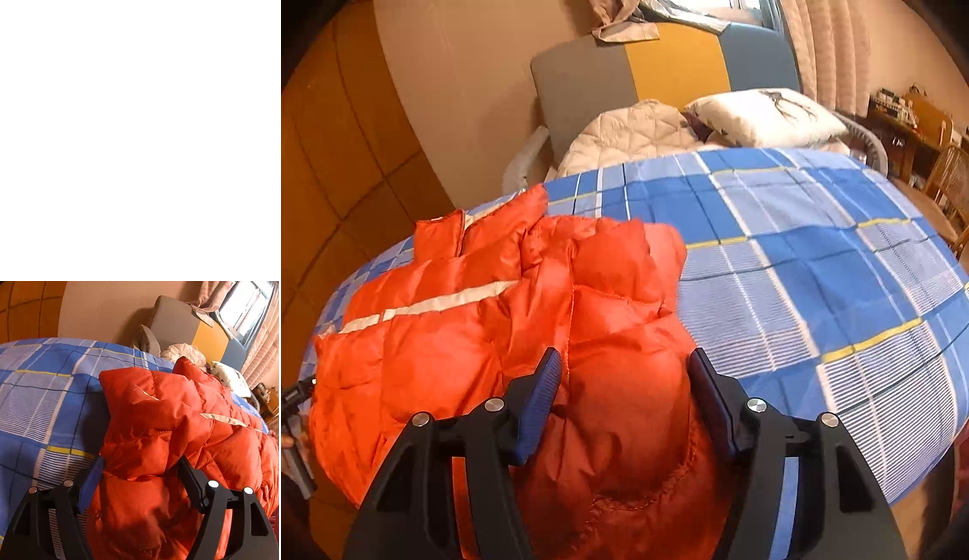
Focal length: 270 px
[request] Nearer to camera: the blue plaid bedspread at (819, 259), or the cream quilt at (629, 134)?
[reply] blue plaid bedspread
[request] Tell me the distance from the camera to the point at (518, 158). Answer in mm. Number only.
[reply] 694
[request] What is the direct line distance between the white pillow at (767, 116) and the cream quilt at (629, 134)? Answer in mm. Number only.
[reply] 438
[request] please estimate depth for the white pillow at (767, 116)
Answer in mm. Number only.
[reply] 564
